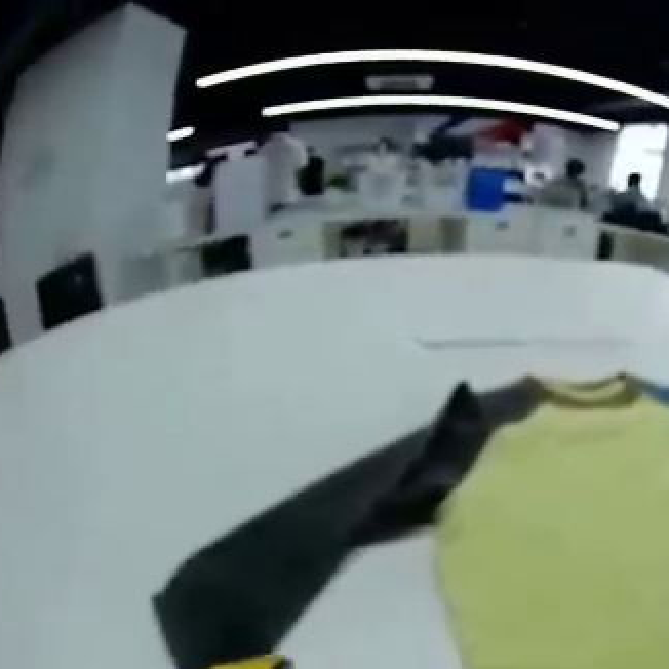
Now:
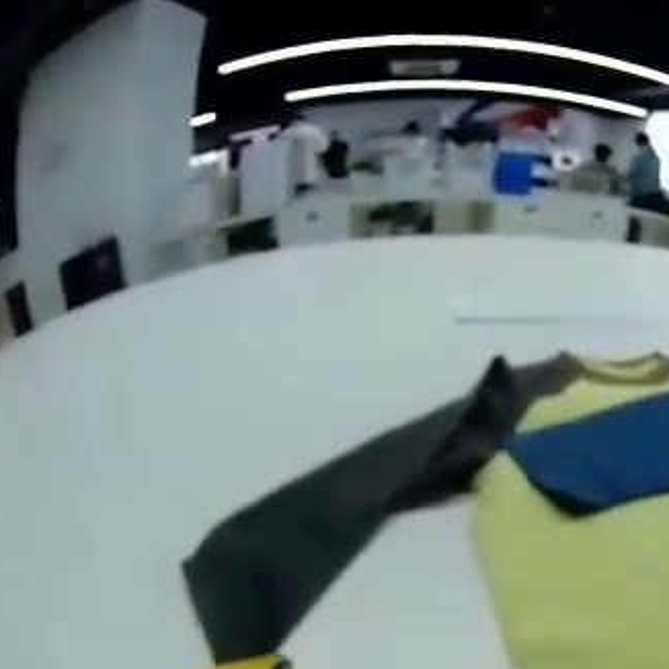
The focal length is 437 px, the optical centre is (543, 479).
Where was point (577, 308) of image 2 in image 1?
[544, 329]
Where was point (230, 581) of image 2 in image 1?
[200, 616]
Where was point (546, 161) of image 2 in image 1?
[519, 176]
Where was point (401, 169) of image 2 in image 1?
[375, 185]
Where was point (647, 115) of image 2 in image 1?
[619, 129]
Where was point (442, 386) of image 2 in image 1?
[407, 414]
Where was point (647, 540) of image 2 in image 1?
[611, 567]
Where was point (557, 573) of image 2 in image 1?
[519, 603]
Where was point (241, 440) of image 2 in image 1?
[209, 470]
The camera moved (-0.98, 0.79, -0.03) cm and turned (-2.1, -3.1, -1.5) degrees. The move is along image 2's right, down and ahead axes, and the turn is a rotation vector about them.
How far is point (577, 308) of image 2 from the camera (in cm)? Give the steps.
Same point in image 1: (544, 329)
Lens distortion: too large to triangulate
Depth by eye ≈ 58.7 cm
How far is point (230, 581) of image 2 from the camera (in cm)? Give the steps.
Same point in image 1: (200, 616)
Lens distortion: too large to triangulate
Depth by eye ≈ 19.6 cm
